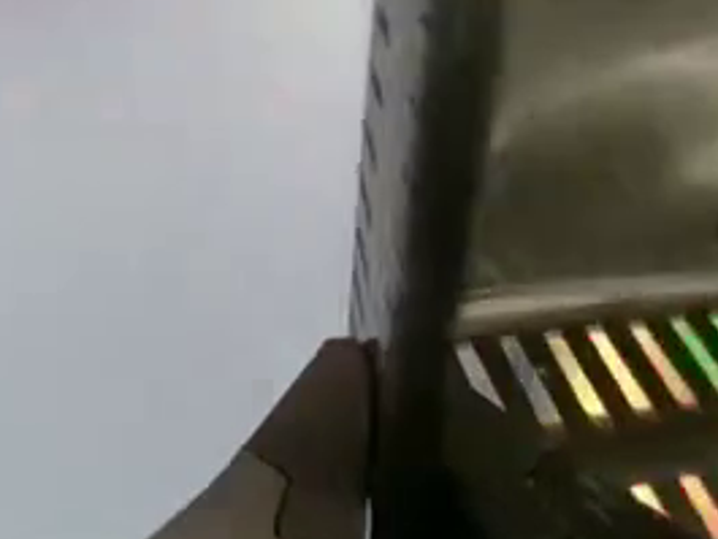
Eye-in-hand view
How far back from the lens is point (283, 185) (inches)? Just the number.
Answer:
11.3
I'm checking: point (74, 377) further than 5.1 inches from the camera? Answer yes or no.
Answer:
Yes
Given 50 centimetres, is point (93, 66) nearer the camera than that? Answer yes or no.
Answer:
Yes
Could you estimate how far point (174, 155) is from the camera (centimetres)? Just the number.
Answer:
26.8
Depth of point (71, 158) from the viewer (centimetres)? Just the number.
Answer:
25.0
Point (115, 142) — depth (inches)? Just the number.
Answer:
10.2
